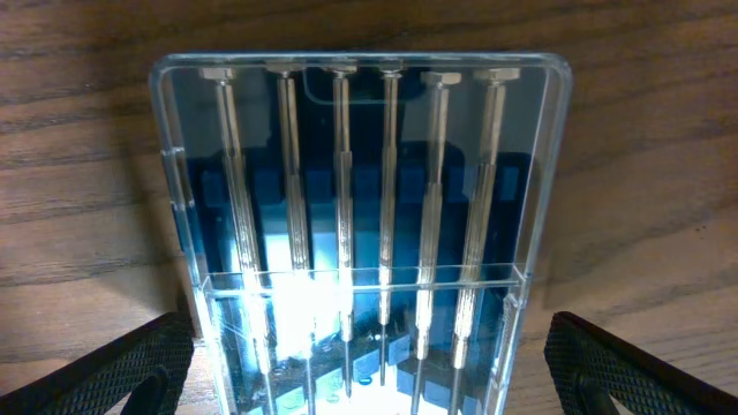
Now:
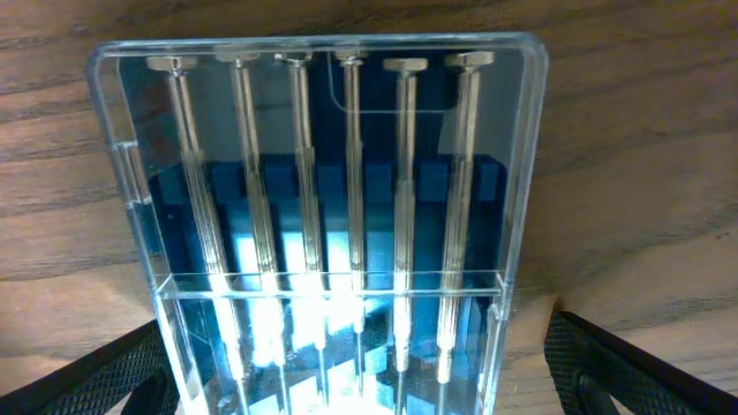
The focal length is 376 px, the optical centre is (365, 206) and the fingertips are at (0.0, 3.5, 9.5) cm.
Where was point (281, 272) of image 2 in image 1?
[312, 270]
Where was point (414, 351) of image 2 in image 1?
[432, 340]
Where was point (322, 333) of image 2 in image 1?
[349, 326]
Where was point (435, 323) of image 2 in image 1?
[453, 313]
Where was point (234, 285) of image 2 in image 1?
[267, 283]
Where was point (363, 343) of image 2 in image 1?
[387, 335]
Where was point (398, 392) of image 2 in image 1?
[417, 379]
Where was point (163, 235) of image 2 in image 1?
[202, 237]
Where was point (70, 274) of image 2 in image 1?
[95, 277]
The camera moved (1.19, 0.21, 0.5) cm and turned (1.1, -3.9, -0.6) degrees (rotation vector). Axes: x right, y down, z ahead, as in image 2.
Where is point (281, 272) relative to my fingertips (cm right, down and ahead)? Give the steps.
In image 1: (312, 270)
Lens distortion: small
With the camera's turn undone = (312, 270) rotated by (-1.1, 3.9, 0.6) degrees = (337, 277)
Parallax in x = 337 − 281 = 56 px
Pixels from centre = 337 − 365 = -28 px
Depth = (focal length × move right − pixels from centre × move ahead) / parallax = (376 × 1.19 − (-28) × 0.5) / 56 = (447.44 − (-14)) / 56 = 461.44 / 56 = 8.2 cm
Right of the camera = (x − centre x) × depth / focal length = (281 − 365) × 8.2 / 376 = -1.8 cm
Down from the camera = (y − centre y) × depth / focal length = (272 − 206) × 8.2 / 376 = 1.4 cm
Offset = (right, down, depth) − fingertips = (-1.8, 1.4, 8.2) − (0.0, 3.5, 9.5) = (-1.8, -2.1, -1.3) cm
Between the fingers? no
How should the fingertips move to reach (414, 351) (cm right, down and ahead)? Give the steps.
In image 1: (432, 340)
Lens distortion: small
With the camera's turn undone = (432, 340) rotated by (-1.1, 3.9, 0.6) degrees = (458, 351)
Parallax in x = 458 − 414 = 44 px
Pixels from centre = 458 − 365 = 93 px
Depth = (focal length × move right − pixels from centre × move ahead) / parallax = (376 × 1.19 − 93 × 0.5) / 44 = (447.44 − 46.5) / 44 = 400.94 / 44 = 9.1 cm
Right of the camera = (x − centre x) × depth / focal length = (414 − 365) × 9.1 / 376 = 1.2 cm
Down from the camera = (y − centre y) × depth / focal length = (351 − 206) × 9.1 / 376 = 3.5 cm
Offset = (right, down, depth) − fingertips = (1.2, 3.5, 9.1) − (0.0, 3.5, 9.5) = (1.2, 0.0, -0.4) cm
Between the fingers? yes
